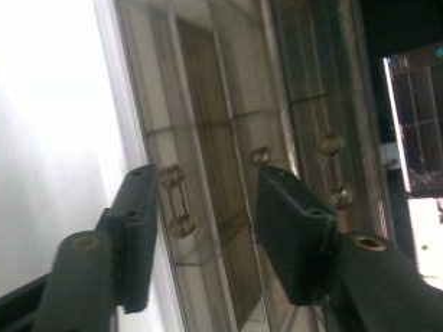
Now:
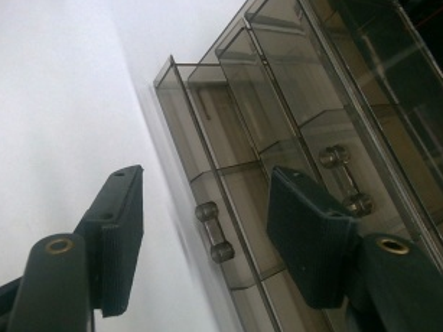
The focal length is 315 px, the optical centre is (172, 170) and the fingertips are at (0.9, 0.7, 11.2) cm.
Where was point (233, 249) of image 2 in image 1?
[194, 222]
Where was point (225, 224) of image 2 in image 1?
[190, 193]
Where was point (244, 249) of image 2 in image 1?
[206, 223]
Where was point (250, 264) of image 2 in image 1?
[207, 240]
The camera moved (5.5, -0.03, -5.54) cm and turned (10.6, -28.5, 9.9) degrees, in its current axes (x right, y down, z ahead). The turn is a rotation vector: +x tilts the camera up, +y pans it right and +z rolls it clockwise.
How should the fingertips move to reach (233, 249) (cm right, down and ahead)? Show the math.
Match in image 1: (194, 222)
Lens distortion: small
Corrected for the turn = (194, 222) rotated by (-10.6, 28.5, -9.9) degrees = (397, 281)
Parallax in x = 397 - 233 = 164 px
Pixels from centre = 397 - 172 = 225 px
Depth = (focal length × move right - pixels from centre × move ahead) / parallax = (315 × 5.5 - 225 × (-5.54)) / 164 = (1732.5 - (-1246.5)) / 164 = 2979 / 164 = 18.2 cm
Right of the camera = (x - centre x) × depth / focal length = (233 - 172) × 18.2 / 315 = 3.5 cm
Down from the camera = (y - centre y) × depth / focal length = (249 - 170) × 18.2 / 315 = 4.6 cm
From the fingertips = (right, down, depth) - fingertips = (3.5, 4.6, 18.2) - (0.9, 0.7, 11.2) = (2.6, 3.9, 7.0) cm
If I closed now, would that point be between the fingertips? no
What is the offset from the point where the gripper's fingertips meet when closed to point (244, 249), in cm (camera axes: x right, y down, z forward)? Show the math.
Match in image 1: (206, 223)
Lens distortion: small
Corrected for the turn = (206, 223) rotated by (-10.6, 28.5, -9.9) degrees = (416, 281)
Parallax in x = 416 - 244 = 172 px
Pixels from centre = 416 - 172 = 244 px
Depth = (focal length × move right - pixels from centre × move ahead) / parallax = (315 × 5.5 - 244 × (-5.54)) / 172 = (1732.5 - (-1351.76)) / 172 = 3084.26 / 172 = 17.9 cm
Right of the camera = (x - centre x) × depth / focal length = (244 - 172) × 17.9 / 315 = 4.1 cm
Down from the camera = (y - centre y) × depth / focal length = (249 - 170) × 17.9 / 315 = 4.5 cm
From the fingertips = (right, down, depth) - fingertips = (4.1, 4.5, 17.9) - (0.9, 0.7, 11.2) = (3.2, 3.8, 6.7) cm
If I closed now, would that point be between the fingertips? no
